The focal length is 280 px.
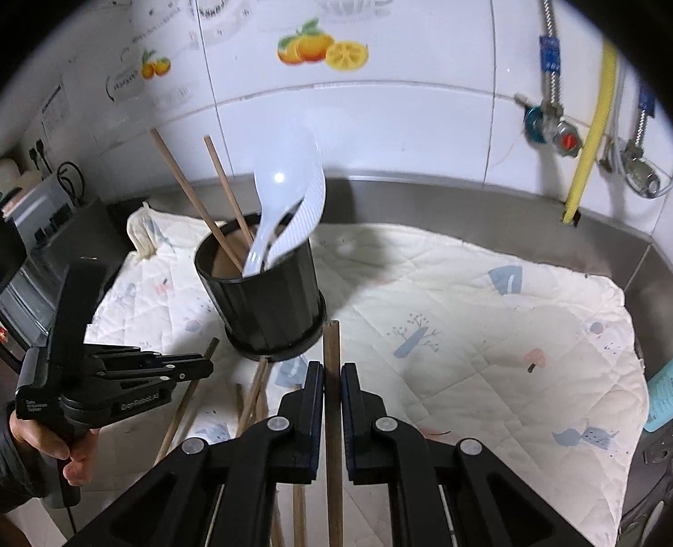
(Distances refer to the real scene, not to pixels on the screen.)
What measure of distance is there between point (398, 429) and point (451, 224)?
0.921 feet

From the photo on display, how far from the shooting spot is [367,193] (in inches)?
12.03

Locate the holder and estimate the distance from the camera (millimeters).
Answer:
(265,296), 207 millimeters

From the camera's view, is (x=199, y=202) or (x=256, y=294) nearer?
(x=256, y=294)

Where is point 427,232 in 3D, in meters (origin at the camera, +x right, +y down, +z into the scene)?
(0.109, -0.050, 0.314)

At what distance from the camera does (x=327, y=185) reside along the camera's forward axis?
312 millimetres

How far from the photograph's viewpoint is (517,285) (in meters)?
0.273

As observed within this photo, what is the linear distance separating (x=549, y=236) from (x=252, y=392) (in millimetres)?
380

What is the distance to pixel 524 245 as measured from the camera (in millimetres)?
288

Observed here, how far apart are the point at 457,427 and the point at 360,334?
0.439 ft

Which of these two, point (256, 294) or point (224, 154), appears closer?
point (256, 294)

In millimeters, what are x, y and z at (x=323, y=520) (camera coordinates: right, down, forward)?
(-9, 182, 143)

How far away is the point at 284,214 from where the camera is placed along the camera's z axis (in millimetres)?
250

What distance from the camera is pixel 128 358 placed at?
183mm

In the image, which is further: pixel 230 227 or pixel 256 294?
pixel 230 227

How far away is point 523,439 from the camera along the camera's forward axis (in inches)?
6.55

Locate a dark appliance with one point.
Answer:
[14, 278]

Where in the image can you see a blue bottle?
[668, 390]

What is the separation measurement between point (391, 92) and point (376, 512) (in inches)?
15.12

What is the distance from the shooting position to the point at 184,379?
0.641ft
